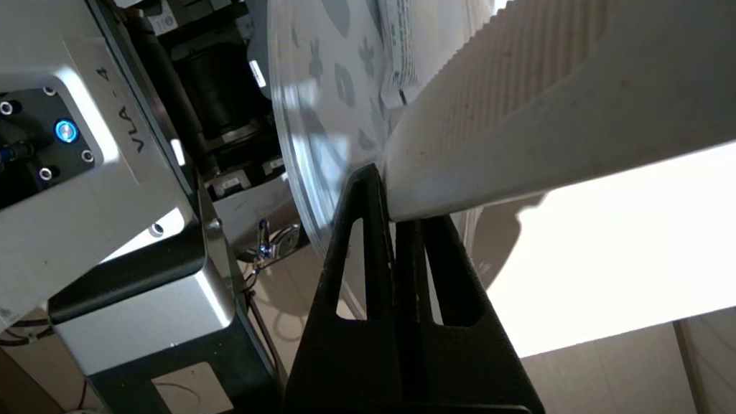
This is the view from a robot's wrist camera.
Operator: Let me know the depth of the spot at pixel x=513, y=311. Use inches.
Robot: 9.3 inches
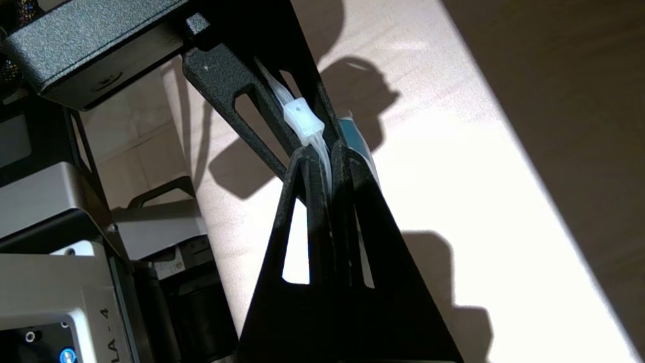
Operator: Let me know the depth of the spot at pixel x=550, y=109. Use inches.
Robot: 10.0 inches
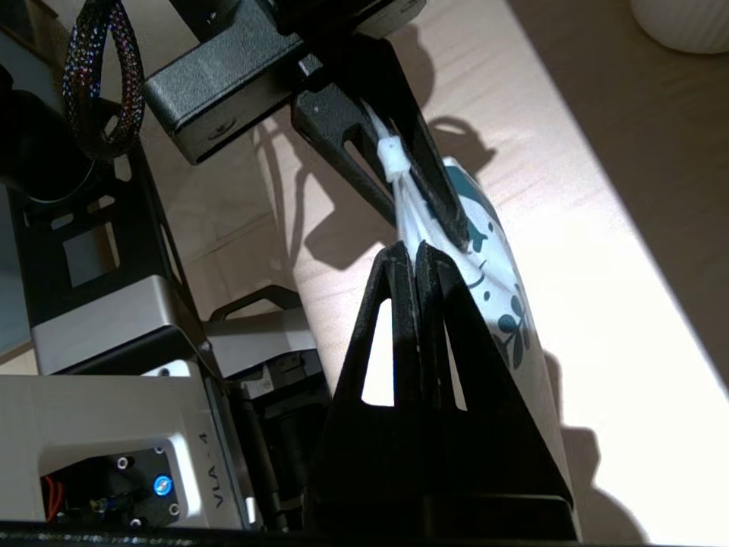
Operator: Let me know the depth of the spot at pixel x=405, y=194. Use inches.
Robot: 6.0 inches
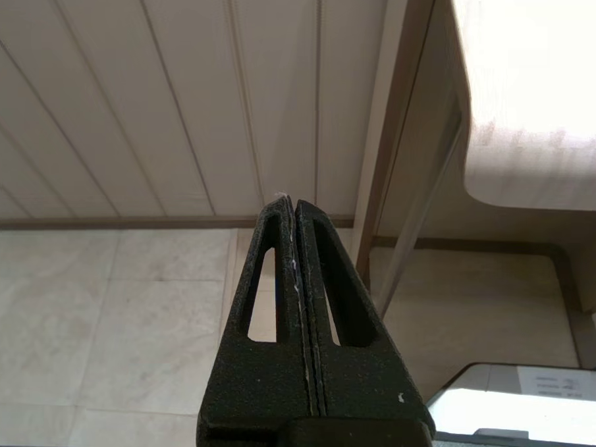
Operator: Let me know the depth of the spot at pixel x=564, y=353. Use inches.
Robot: 40.7 inches
